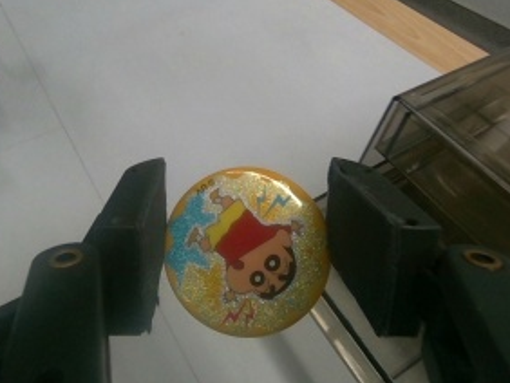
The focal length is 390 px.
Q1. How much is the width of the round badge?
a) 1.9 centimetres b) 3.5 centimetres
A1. b)

